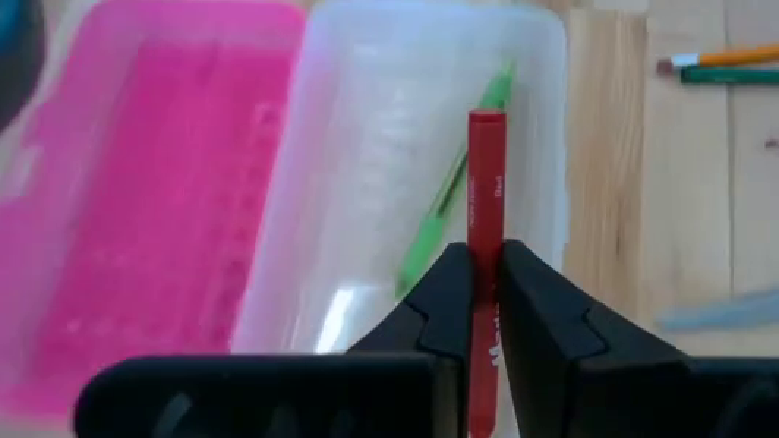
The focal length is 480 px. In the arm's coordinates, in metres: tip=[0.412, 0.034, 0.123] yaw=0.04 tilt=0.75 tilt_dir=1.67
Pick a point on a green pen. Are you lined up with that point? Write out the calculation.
Green pen: pixel (447, 201)
Going straight down, the gripper lands at: (489, 266)
Offset right in the picture ≈ -0.016 m
Offset up in the picture ≈ 0.060 m
Picture right, in the arm's axes = (cos(yaw), sin(yaw)) = (cos(0.04), sin(0.04)) = (0.999, 0.040)
Picture up, in the arm's axes = (-sin(yaw), cos(yaw)) = (-0.040, 0.999)
Move = offset right · picture right + offset up · picture up = -0.016 · (0.999, 0.040) + 0.060 · (-0.040, 0.999) = (-0.018, 0.059) m
Target = tip + move = (0.412, 0.034) + (-0.018, 0.059) = (0.394, 0.093) m
Distance to move = √((-0.018)² + 0.059²) = 0.062 m
Lined up (within 0.02 m)? 0.062 ≥ 0.02, so no
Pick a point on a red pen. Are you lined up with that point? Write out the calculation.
Red pen: pixel (483, 186)
Going straight down, the gripper lands at: (489, 266)
Offset right in the picture ≈ -0.001 m
Offset up in the picture ≈ 0.009 m
Picture right, in the arm's axes = (cos(yaw), sin(yaw)) = (cos(0.04), sin(0.04)) = (0.999, 0.040)
Picture up, in the arm's axes = (-sin(yaw), cos(yaw)) = (-0.040, 0.999)
Move = offset right · picture right + offset up · picture up = -0.001 · (0.999, 0.040) + 0.009 · (-0.040, 0.999) = (-0.001, 0.009) m
Target = tip + move = (0.412, 0.034) + (-0.001, 0.009) = (0.411, 0.043) m
Distance to move = √((-0.001)² + 0.009²) = 0.009 m
Lined up (within 0.02 m)? 0.009 < 0.02, so yes
